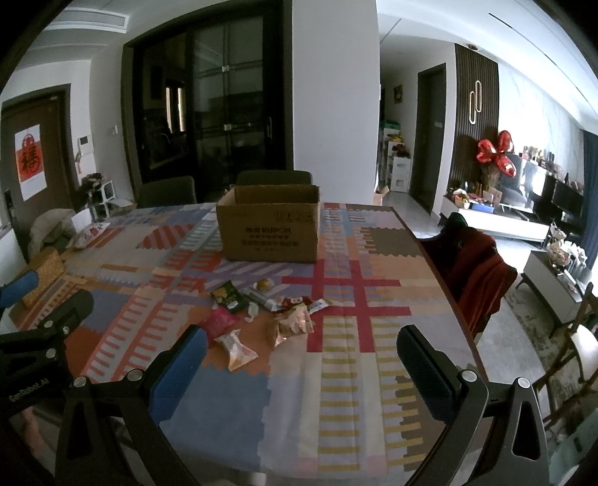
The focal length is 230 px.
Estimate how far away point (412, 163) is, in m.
3.19
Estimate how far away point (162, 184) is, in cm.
100.9
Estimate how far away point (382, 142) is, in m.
3.47
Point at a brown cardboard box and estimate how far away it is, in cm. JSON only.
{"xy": [264, 223], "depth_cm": 49.6}
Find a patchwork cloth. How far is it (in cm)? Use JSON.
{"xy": [329, 404], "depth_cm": 26.8}
